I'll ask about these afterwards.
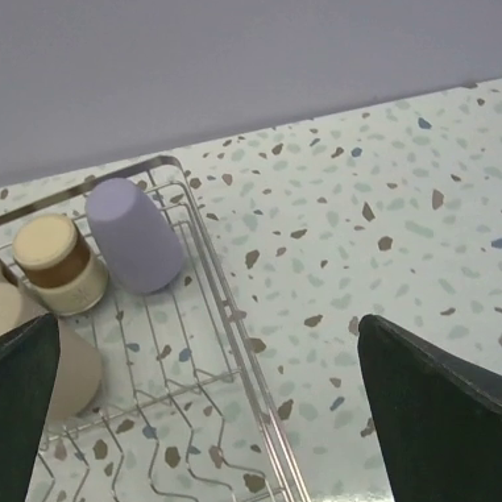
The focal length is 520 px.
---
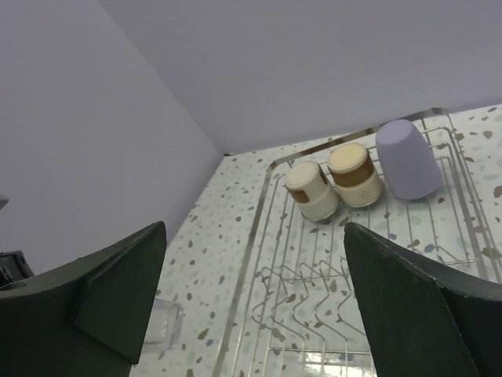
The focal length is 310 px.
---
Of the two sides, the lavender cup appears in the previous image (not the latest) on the left.
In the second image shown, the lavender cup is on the right.
